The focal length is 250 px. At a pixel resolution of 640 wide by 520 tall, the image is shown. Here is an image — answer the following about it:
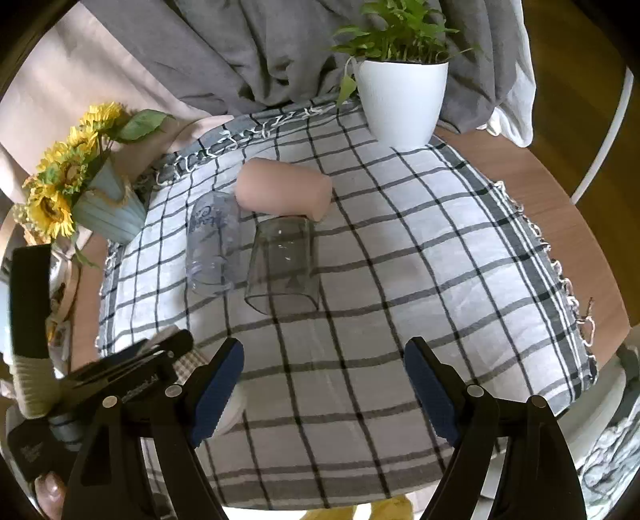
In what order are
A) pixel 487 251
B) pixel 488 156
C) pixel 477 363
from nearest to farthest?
pixel 477 363, pixel 487 251, pixel 488 156

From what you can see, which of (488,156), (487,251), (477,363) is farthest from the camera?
(488,156)

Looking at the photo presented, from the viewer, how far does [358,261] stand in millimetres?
261

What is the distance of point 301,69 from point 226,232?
333 mm

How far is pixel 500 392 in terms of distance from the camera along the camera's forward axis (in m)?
0.168

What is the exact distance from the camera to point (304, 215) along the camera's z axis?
277 mm

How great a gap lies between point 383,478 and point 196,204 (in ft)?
1.211

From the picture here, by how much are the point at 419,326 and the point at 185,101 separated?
566mm

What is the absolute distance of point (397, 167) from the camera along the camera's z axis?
311 mm

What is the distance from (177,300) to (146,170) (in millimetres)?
349

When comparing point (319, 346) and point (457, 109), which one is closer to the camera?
point (319, 346)

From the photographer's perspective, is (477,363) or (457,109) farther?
(457,109)

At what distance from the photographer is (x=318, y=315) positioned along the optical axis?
244 millimetres

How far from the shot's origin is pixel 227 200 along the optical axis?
0.928ft

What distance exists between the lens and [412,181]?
0.966 ft

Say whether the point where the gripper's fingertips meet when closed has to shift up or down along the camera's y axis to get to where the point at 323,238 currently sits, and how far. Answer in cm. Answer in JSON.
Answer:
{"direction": "up", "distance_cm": 7.5}

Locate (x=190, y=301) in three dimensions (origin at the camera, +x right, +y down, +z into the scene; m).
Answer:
(-0.167, 0.038, 0.281)

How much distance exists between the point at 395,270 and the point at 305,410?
16.7cm

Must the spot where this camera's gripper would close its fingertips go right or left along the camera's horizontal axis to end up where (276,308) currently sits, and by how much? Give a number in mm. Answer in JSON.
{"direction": "left", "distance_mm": 48}

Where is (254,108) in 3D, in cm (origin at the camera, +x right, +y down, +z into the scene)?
(-13.3, -33.2, 40.4)

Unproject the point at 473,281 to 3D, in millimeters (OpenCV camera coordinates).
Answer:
(162, 10, 222)

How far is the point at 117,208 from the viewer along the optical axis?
317 mm

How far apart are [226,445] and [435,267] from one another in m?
0.292

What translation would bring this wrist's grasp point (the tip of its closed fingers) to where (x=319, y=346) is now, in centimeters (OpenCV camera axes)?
(-0.2, 3.6, 10.2)

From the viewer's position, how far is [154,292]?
0.300m

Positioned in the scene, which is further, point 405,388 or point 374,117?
point 374,117

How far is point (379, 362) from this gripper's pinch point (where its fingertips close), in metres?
0.110
